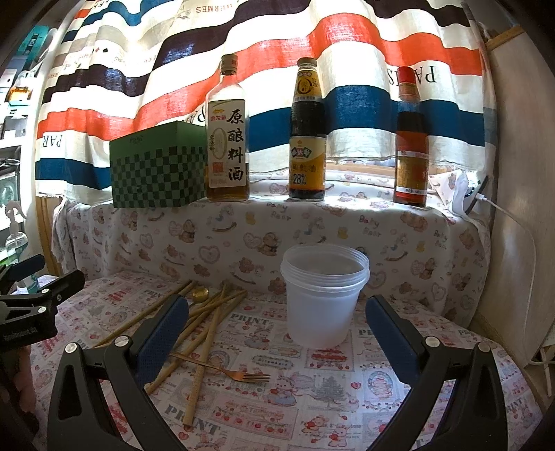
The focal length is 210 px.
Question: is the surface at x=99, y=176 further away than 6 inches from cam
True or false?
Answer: true

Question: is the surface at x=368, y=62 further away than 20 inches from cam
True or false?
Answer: false

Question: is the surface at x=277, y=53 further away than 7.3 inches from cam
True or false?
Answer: true

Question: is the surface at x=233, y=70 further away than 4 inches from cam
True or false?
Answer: true

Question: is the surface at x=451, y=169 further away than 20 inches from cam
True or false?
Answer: false

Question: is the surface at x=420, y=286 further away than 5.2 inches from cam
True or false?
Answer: true

